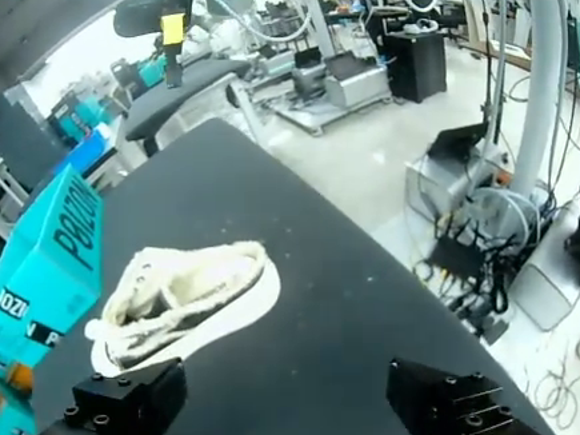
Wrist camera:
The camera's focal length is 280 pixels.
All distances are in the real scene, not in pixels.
### Next, the distance between the spot at pixel <447, 323> and the spot at pixel <370, 58>.
214 cm

### what depth is the spot at pixel <475, 326> at
69 cm

### Guess how far the spot at pixel <447, 323> is from the lens.
22 cm

### Give the depth of the spot at pixel <390, 71> relative to the camera.
193 cm

### what depth is the spot at pixel <518, 251> at
73 cm

